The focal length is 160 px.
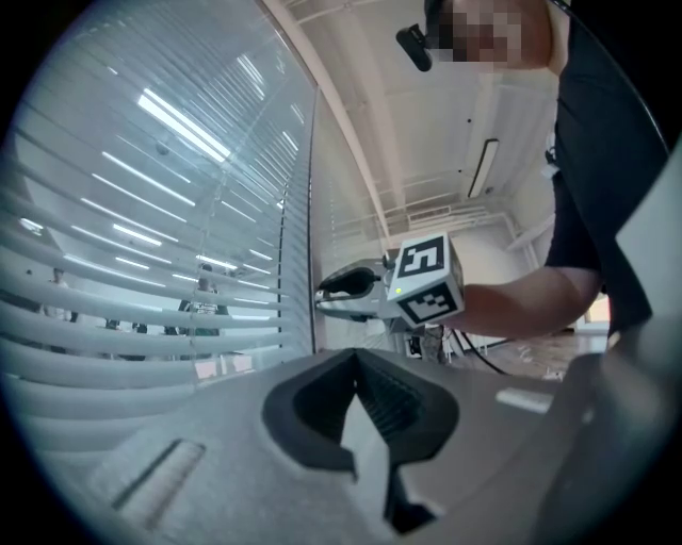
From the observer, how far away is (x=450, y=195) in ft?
9.726

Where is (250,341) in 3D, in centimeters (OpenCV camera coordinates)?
(-11.3, 8.6, 16.9)

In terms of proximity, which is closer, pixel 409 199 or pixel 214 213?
pixel 214 213

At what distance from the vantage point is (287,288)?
247 millimetres

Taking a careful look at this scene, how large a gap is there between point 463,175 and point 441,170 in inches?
19.82

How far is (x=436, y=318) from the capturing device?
151 mm

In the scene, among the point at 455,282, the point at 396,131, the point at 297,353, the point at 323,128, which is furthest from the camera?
the point at 396,131

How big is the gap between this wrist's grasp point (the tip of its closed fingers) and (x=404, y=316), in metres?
0.069

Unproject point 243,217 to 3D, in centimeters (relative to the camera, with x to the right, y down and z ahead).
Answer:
(-14.0, -7.2, 19.5)

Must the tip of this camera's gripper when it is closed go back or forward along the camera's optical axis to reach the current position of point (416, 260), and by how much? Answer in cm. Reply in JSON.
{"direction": "forward", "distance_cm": 4.7}

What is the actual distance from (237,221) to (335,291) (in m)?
0.179

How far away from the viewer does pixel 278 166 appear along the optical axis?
284mm

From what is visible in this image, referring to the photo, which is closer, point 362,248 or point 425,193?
point 362,248

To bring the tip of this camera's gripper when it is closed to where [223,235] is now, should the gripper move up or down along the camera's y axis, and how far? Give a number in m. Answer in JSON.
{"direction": "up", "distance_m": 0.094}

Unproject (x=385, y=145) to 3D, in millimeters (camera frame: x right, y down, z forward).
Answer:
(619, -1913, 2069)

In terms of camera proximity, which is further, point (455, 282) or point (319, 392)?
point (455, 282)

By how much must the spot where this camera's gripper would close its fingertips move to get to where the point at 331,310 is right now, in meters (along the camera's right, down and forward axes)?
(-0.025, 0.001, 0.102)

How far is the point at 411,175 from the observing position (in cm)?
258.6

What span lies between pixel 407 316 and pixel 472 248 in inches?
156.28

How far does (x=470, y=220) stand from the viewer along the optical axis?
2.947 m

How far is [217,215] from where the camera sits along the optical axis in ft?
0.514

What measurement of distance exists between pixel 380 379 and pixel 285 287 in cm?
20.7

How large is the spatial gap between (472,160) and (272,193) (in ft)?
11.730

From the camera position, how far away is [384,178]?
8.788 ft

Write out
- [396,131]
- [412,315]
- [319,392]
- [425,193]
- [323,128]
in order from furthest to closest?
[425,193], [396,131], [323,128], [412,315], [319,392]

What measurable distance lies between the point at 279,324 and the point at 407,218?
149.67 inches

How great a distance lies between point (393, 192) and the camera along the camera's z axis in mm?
2986
